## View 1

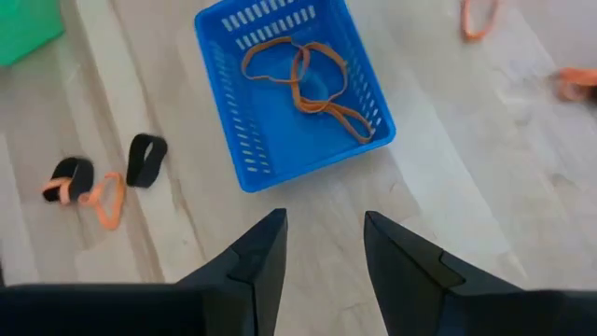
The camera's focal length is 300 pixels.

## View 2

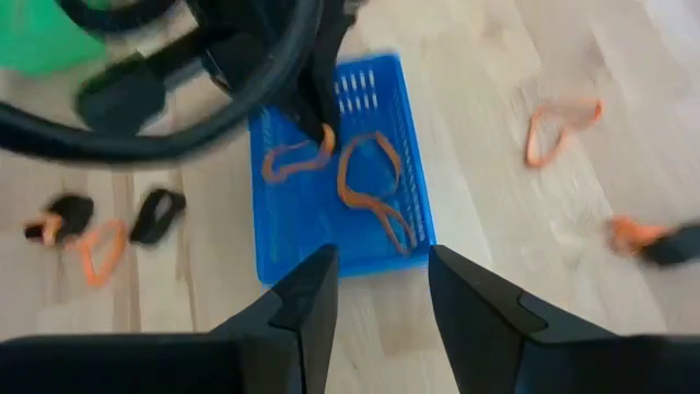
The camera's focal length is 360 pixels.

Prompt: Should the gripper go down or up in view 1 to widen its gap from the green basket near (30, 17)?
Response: Down

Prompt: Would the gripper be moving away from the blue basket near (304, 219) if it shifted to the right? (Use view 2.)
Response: Yes

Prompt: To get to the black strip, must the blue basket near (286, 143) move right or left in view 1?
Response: Left

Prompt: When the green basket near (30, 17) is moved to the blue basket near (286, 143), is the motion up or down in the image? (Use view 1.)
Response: Down

